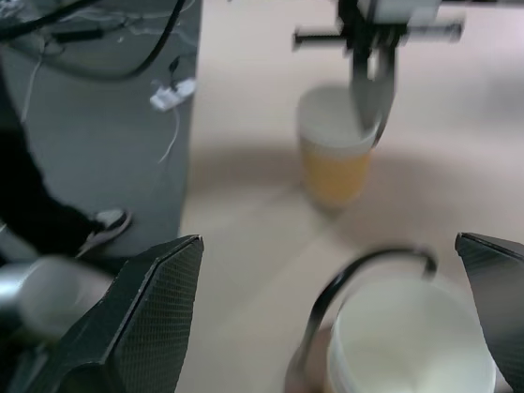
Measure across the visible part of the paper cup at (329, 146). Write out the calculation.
True span: about 5.7 cm
Edges: (301, 151), (373, 140)
Span in pixels = sqrt((373 - 301)^2 + (151 - 140)^2) = 73 px
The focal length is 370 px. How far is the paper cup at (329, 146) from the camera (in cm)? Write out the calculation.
Distance = focal length * true span / span in pixels = 370 * 5.7 / 73 = 28.9 cm
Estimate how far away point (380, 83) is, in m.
0.27
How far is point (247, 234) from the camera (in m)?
0.32
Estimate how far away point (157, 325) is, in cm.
7.0
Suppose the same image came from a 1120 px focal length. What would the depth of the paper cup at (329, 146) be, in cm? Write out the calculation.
Distance = focal length * true span / span in pixels = 1120 * 5.7 / 73 = 87.5 cm
